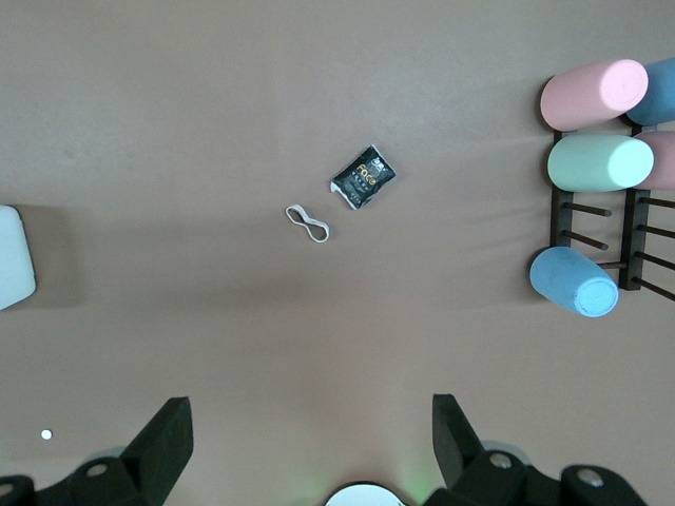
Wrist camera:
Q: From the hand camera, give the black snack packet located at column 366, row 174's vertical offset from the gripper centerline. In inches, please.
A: 4.8 in up
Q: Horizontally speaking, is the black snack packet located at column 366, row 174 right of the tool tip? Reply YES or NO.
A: YES
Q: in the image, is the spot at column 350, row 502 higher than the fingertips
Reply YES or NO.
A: NO
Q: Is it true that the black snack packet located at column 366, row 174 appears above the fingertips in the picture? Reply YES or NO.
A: YES
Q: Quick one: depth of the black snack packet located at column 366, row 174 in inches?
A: 21.9 in
